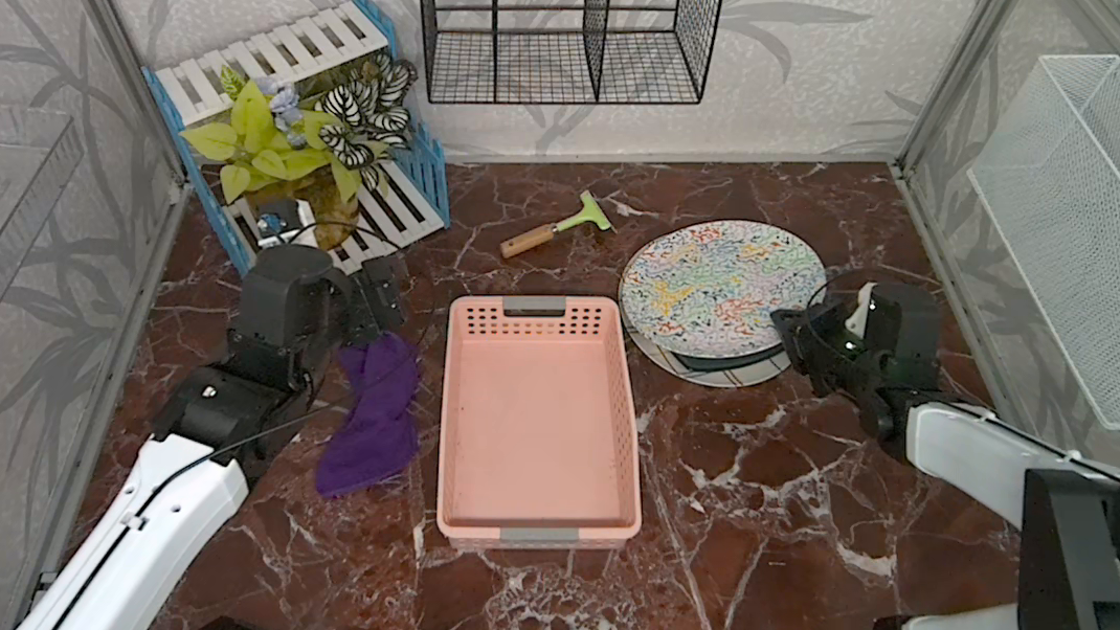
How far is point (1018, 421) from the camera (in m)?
0.999
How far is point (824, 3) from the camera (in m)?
1.067
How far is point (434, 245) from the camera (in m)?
1.134
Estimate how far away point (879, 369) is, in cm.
72.4
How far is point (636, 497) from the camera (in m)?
0.809
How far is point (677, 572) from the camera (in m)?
0.837
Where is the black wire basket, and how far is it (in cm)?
(509, 14), 107.6 cm
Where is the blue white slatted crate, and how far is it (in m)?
(182, 89), 0.926 m
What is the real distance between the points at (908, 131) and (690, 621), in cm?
83.3
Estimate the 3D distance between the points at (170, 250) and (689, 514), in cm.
81.0
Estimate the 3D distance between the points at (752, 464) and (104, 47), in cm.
100.8
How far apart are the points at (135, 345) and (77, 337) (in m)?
0.070
